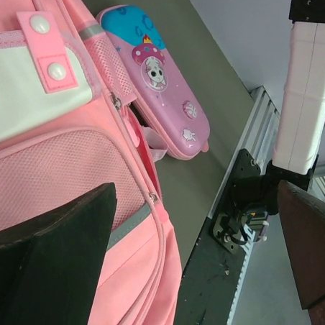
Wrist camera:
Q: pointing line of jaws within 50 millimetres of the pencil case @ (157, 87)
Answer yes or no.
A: no
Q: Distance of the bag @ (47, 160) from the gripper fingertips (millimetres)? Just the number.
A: 110
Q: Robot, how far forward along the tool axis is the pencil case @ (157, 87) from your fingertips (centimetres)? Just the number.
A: 22.3
